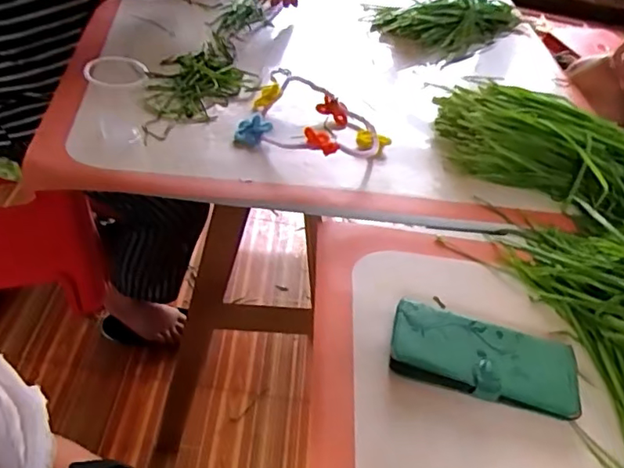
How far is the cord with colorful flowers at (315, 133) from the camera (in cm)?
70.9
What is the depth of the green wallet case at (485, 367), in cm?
49.8
